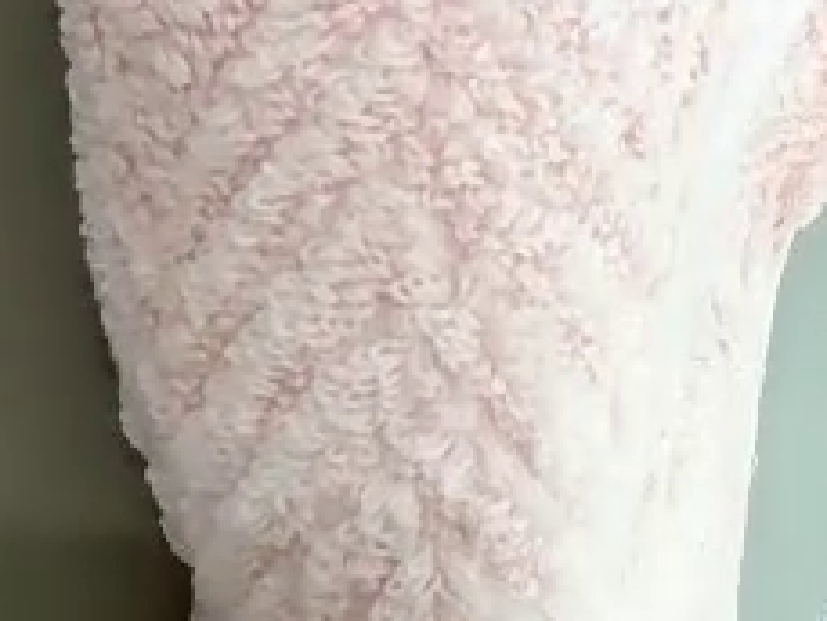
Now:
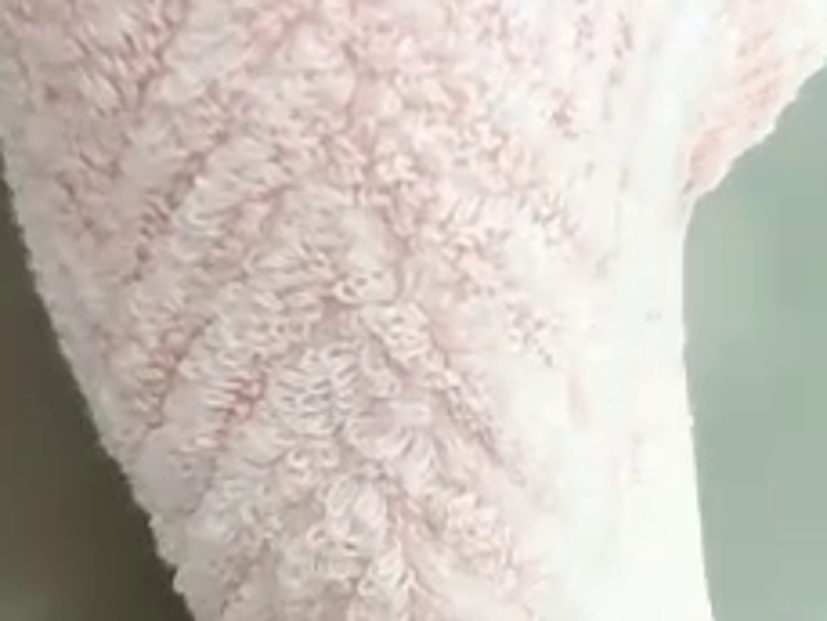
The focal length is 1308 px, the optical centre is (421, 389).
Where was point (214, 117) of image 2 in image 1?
moved
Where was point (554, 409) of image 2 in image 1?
moved
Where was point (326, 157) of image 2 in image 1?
moved
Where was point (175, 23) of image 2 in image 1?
moved
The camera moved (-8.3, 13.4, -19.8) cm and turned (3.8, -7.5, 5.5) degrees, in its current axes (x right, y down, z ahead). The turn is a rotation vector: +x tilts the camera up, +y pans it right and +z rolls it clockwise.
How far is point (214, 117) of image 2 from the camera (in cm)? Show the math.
Match in image 1: it moved, so can't triangulate
Depth ~ 11.5 cm
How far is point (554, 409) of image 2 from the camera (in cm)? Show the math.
Match in image 1: it moved, so can't triangulate
Depth ~ 12.1 cm
